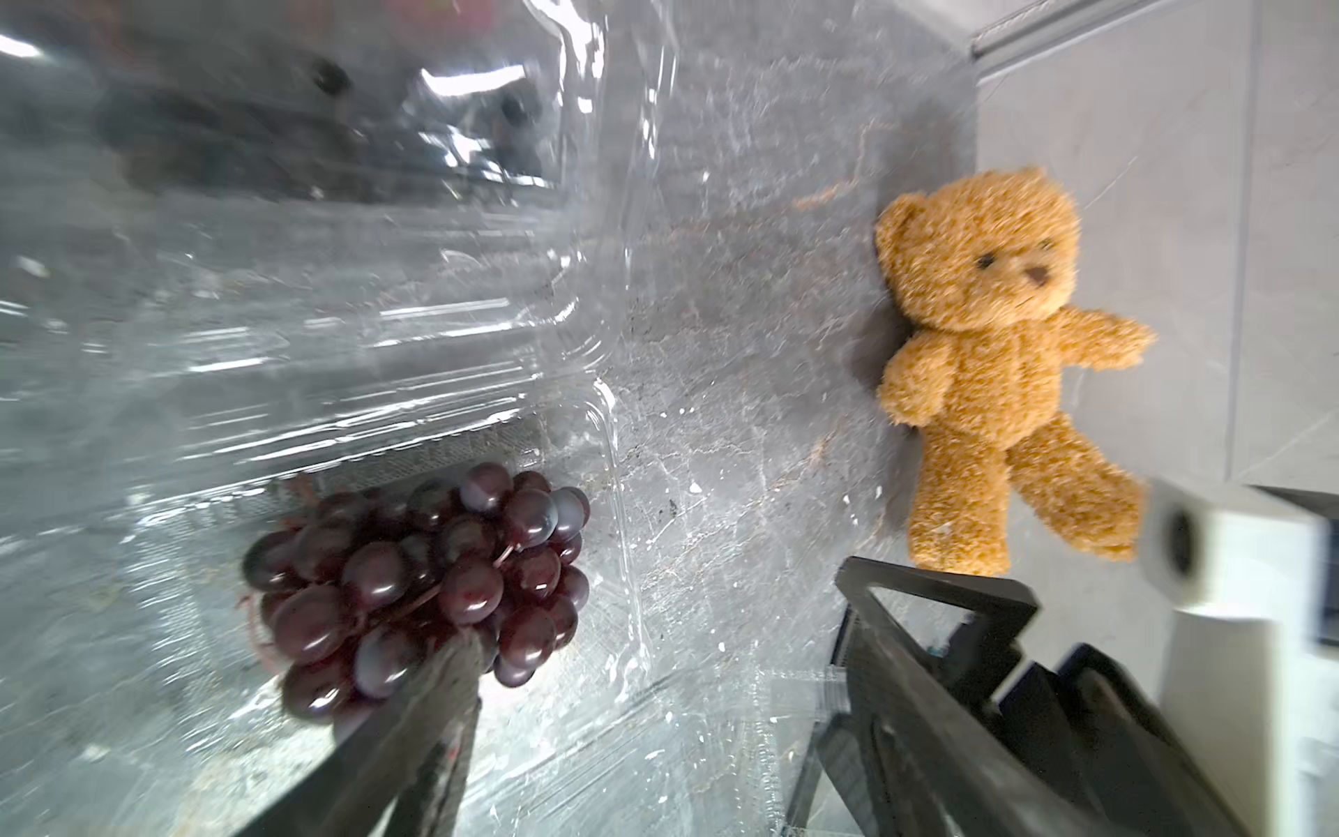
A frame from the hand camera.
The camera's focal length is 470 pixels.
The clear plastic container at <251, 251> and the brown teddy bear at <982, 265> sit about 0.411 m from each other.
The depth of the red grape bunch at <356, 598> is 0.135 m.
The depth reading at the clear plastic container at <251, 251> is 0.164 m.
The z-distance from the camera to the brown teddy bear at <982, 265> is 0.335 m.
